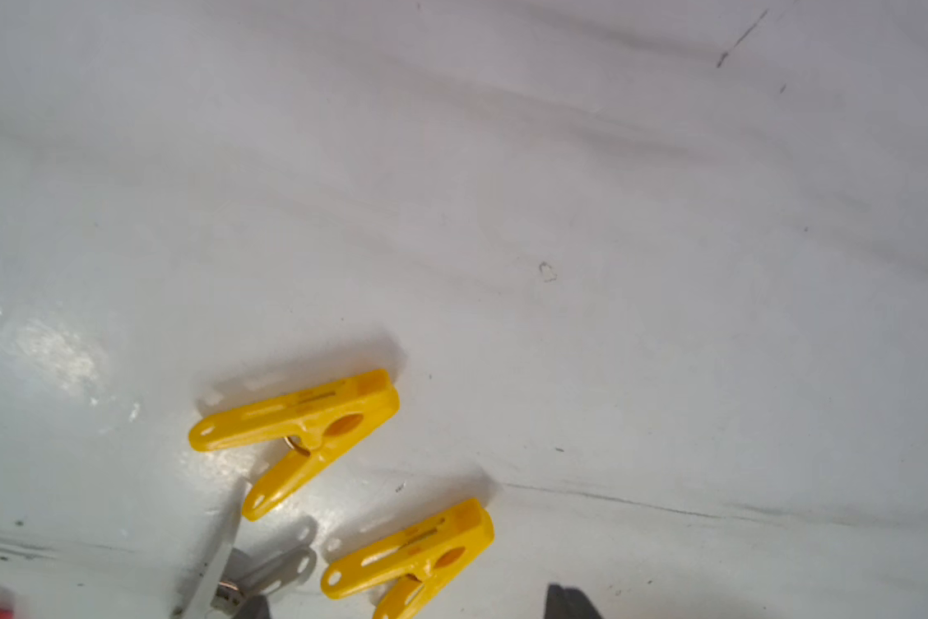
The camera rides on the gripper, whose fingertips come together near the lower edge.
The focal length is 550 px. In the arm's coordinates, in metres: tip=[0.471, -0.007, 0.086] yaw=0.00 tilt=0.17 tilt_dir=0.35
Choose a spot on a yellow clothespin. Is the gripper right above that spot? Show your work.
Yellow clothespin: at (331, 416)
Going straight down, the gripper lands at: (353, 396)
Offset right in the picture ~ -0.007 m
Offset up in the picture ~ -0.005 m
Picture right, in the arm's axes = (cos(yaw), sin(yaw)) = (cos(0.00), sin(0.00)) = (1.000, 0.000)
Picture up, in the arm's axes = (-sin(yaw), cos(yaw)) = (0.000, 1.000)
Move = offset right * picture right + offset up * picture up = -0.007 * (1.000, 0.000) + (-0.005) * (0.000, 1.000) = (-0.007, -0.005) m
New position = tip + move = (0.471, -0.007) + (-0.007, -0.005) = (0.464, -0.012) m
Distance to move = sqrt((-0.007)**2 + (-0.005)**2) = 0.009 m
Lined up (within 0.02 m)? 0.009 < 0.02, so yes
